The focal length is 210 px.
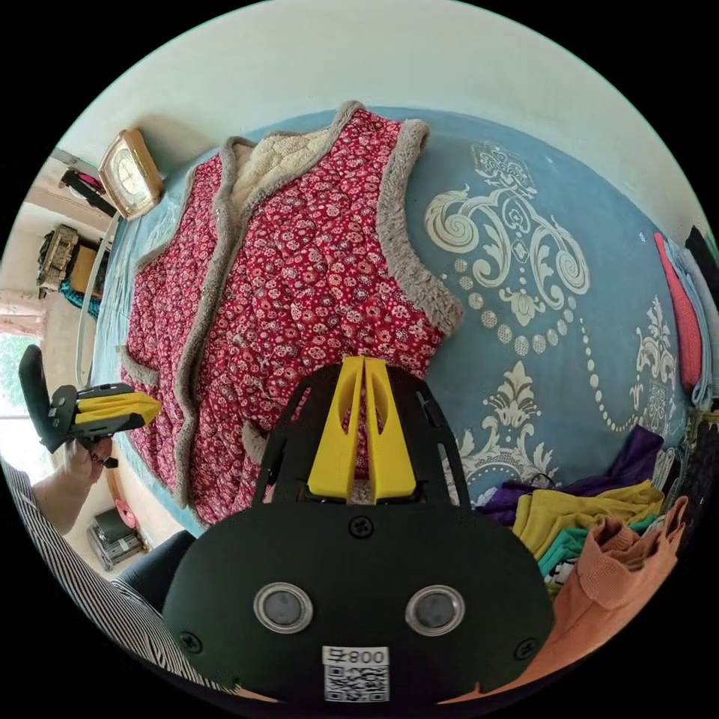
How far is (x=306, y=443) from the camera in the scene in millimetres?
72

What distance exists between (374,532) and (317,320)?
0.581 ft

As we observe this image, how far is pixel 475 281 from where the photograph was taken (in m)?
0.19

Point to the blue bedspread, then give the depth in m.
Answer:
(540, 314), 0.174 m

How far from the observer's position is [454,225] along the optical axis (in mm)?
194

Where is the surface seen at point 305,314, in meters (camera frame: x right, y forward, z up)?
(-0.051, 0.196, 0.048)

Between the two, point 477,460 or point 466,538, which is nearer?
point 466,538

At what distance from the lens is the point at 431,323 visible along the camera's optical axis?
16.1 centimetres

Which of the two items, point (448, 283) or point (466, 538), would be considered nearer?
point (466, 538)

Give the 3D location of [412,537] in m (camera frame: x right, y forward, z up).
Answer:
(0.014, 0.042, -0.043)

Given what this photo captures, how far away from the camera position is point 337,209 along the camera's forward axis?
0.19 metres

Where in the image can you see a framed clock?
[130, 174]

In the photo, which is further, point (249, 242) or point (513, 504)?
point (249, 242)

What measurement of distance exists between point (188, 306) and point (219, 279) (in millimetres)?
69

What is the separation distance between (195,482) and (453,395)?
362mm

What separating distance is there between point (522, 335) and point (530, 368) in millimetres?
35

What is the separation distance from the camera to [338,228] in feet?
0.61

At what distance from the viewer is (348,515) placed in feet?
0.15

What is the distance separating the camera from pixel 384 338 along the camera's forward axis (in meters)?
0.17
